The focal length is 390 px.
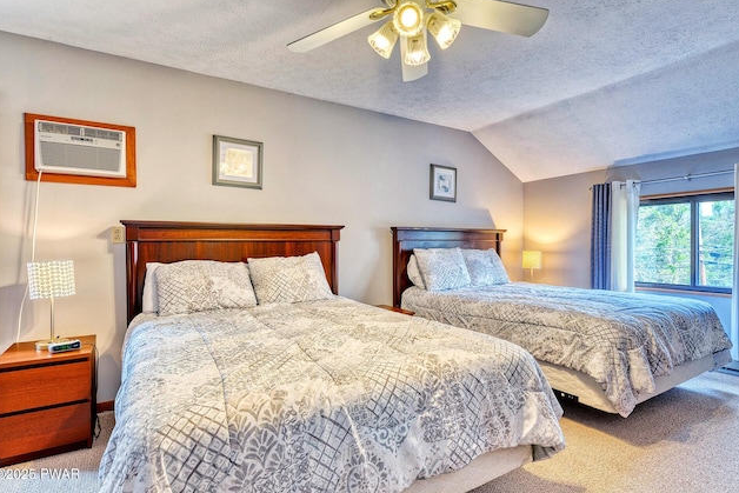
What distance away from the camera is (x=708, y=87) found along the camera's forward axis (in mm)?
2992

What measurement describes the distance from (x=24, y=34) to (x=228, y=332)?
91.8 inches

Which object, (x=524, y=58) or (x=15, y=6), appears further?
(x=524, y=58)

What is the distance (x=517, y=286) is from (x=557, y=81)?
1953 millimetres

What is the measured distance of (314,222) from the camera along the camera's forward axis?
3.52 metres

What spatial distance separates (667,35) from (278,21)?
2423 mm

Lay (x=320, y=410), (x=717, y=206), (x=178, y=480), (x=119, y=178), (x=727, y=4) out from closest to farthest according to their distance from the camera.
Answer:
(x=178, y=480)
(x=320, y=410)
(x=727, y=4)
(x=119, y=178)
(x=717, y=206)

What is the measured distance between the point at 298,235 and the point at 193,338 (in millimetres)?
1615

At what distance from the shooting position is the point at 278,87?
3.26m

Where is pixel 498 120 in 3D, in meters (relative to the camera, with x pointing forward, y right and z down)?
(4.20, 1.40, -1.37)

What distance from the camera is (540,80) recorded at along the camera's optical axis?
311 cm

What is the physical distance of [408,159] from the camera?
4130mm

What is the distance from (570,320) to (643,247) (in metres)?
2.49

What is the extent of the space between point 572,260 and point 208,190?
13.6 feet

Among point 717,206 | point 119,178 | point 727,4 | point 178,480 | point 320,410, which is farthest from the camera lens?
point 717,206

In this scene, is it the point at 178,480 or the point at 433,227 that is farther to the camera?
the point at 433,227

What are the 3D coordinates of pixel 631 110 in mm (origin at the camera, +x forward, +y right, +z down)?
(3455, 2342, -1221)

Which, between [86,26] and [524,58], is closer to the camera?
[86,26]

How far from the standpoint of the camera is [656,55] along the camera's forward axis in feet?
8.89

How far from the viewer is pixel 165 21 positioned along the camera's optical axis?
227cm

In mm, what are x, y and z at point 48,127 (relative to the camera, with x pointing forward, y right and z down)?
(2486, -2063, -765)

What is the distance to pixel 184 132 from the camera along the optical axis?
2.94 metres

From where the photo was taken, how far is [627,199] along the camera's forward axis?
4123 millimetres
